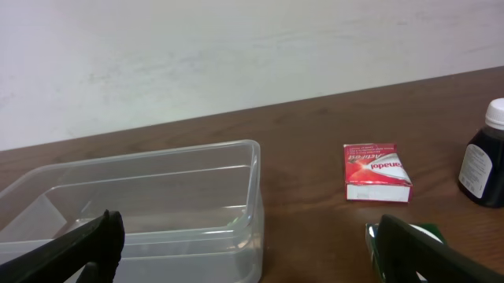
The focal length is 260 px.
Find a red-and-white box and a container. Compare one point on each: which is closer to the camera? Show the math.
Red-and-white box: at (376, 179), depth: about 29.4 cm
Container: at (183, 192), depth: about 33.4 cm
Compare the depths: 29.4 < 33.4
Answer: red-and-white box
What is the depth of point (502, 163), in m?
0.249
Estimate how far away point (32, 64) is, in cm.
57.9
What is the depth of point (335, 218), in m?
0.300
